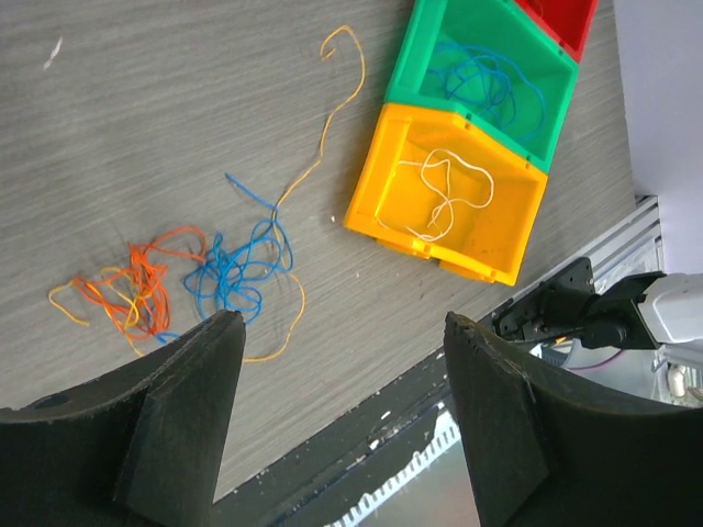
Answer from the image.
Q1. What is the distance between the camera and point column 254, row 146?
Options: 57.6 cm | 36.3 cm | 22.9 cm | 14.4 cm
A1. 36.3 cm

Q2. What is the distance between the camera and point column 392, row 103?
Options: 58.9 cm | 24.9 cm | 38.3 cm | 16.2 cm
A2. 38.3 cm

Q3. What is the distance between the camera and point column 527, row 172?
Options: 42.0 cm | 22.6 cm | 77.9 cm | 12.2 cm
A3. 42.0 cm

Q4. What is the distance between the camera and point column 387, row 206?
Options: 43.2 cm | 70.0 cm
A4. 43.2 cm

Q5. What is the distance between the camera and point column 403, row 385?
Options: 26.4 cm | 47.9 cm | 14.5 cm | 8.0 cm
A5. 47.9 cm

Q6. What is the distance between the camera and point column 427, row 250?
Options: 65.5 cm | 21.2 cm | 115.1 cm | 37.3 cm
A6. 37.3 cm

